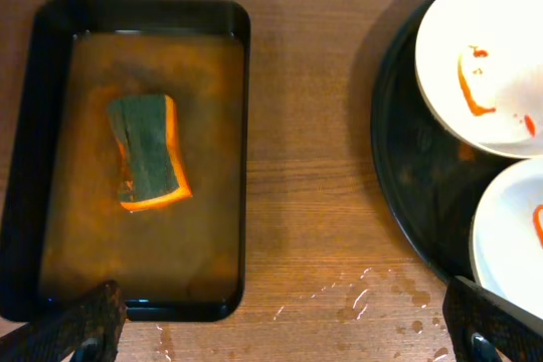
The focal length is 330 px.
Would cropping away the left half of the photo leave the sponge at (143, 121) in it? no
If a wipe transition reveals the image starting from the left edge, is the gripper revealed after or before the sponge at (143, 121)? after
